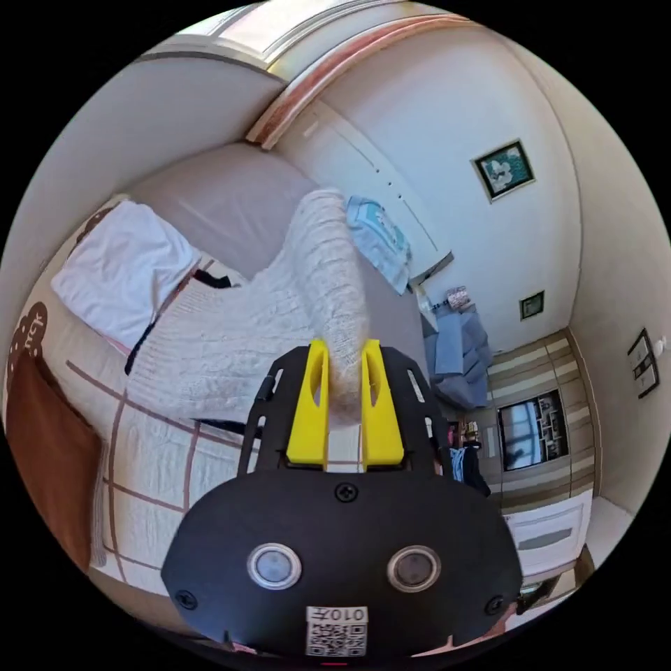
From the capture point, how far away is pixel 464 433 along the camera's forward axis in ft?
8.200

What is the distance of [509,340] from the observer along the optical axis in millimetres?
3056

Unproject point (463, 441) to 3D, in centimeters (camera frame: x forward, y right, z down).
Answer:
(240.6, 193.6, 151.1)

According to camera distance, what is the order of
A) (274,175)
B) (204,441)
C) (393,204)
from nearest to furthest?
(204,441) < (274,175) < (393,204)

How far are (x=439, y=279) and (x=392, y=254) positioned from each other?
113.4 cm

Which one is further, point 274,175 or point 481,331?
point 481,331

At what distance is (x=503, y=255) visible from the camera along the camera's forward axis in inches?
70.08

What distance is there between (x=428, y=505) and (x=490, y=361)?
4.554 m

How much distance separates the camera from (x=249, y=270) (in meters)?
0.616

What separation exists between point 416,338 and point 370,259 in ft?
2.447

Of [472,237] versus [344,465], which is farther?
[472,237]

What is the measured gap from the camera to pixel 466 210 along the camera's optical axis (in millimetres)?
1482

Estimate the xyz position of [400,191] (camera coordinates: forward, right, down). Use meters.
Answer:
(1.423, 0.582, -1.386)

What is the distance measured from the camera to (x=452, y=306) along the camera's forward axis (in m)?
2.332

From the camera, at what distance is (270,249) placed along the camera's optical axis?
2.356 ft

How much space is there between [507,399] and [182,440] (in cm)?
488.3

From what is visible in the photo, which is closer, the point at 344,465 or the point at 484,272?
the point at 344,465

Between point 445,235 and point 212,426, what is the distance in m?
2.417

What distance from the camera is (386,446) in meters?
0.065

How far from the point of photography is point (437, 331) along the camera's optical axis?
2449 millimetres

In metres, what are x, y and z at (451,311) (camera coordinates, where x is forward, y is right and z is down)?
(2.439, 1.594, -0.433)

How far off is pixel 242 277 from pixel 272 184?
30.05 inches

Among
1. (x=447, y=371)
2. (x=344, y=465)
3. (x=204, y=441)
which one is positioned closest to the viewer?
(x=204, y=441)
